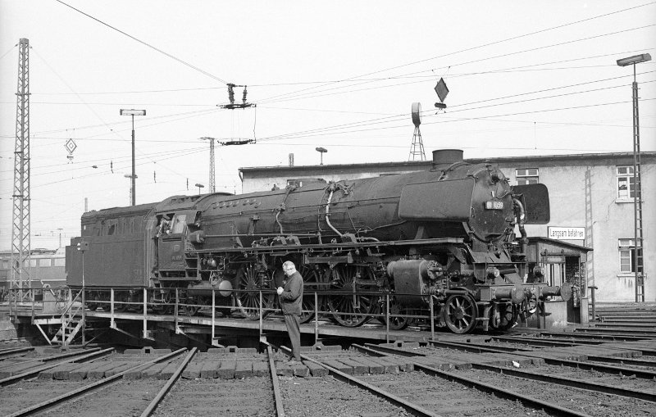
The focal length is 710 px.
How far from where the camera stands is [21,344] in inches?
979

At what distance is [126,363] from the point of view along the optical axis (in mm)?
11453

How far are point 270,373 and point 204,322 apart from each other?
9.57 meters

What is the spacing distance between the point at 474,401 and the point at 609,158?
87.0 feet

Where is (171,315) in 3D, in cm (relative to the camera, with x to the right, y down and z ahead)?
(-490, 335, 2227)

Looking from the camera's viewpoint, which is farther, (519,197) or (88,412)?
(519,197)

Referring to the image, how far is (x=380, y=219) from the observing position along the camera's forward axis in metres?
16.5

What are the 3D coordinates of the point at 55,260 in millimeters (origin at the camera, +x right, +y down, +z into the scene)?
(-19257, 3707, 50094)

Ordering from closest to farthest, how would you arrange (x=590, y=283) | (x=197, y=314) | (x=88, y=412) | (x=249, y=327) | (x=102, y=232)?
(x=88, y=412)
(x=249, y=327)
(x=197, y=314)
(x=102, y=232)
(x=590, y=283)

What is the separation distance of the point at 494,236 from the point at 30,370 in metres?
9.51

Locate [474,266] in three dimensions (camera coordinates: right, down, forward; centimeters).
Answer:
(305, 121, 1476)

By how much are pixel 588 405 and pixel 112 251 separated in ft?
66.5

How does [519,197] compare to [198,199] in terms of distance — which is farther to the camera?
[198,199]

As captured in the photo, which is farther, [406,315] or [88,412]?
[406,315]

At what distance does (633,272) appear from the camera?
31.0 m

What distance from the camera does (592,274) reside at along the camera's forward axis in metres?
31.2

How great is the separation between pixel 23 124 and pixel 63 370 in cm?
2018

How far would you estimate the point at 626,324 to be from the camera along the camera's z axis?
55.5ft

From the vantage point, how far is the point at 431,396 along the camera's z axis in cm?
799

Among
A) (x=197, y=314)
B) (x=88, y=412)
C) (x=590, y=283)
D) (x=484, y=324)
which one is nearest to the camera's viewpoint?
(x=88, y=412)

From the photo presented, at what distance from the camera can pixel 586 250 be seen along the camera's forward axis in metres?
17.4

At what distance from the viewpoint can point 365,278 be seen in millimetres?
16875

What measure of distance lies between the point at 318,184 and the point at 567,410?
13.1 metres
